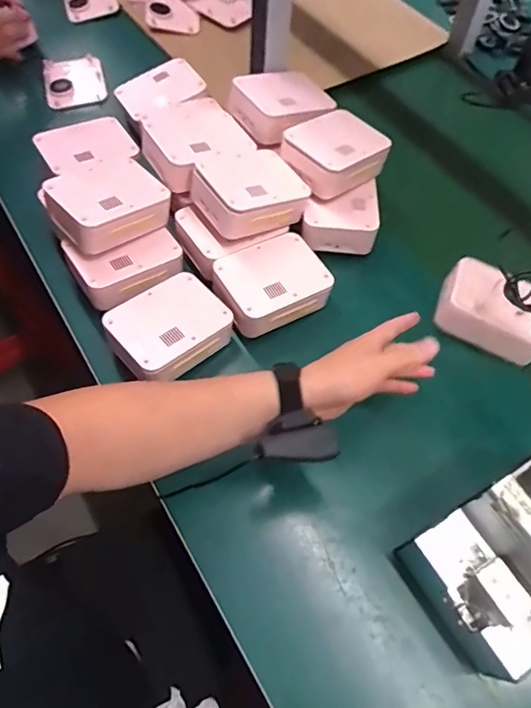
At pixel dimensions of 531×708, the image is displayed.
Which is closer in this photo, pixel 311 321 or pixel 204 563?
pixel 204 563

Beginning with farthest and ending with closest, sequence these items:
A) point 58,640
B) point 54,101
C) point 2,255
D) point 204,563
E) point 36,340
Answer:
point 36,340 → point 2,255 → point 54,101 → point 58,640 → point 204,563

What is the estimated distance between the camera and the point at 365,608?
0.480 m

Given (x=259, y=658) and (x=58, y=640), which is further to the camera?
(x=58, y=640)

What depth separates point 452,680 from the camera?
458 mm

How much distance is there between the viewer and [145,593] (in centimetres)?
60.8

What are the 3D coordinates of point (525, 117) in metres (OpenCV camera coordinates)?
(0.442, -0.402, 0.850)

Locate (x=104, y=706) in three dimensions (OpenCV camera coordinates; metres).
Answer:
(-0.172, 0.376, 0.534)

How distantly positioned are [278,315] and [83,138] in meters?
0.405

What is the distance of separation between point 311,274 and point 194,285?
143mm

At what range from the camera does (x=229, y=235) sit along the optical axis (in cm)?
60.6

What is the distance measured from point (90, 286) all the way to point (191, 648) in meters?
0.435

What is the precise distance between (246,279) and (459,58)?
0.687 meters

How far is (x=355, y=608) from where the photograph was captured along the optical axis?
0.481m

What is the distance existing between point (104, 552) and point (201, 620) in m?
0.143

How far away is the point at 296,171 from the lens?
2.187ft

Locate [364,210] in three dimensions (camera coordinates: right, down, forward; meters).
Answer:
(0.130, -0.188, 0.655)

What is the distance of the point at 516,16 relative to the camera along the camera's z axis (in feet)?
3.294

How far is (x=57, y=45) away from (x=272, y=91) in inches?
21.79

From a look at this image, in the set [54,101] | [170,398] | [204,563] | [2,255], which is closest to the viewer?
[170,398]

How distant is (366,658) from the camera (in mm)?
463

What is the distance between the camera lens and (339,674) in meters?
0.460

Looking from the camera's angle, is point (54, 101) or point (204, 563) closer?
point (204, 563)
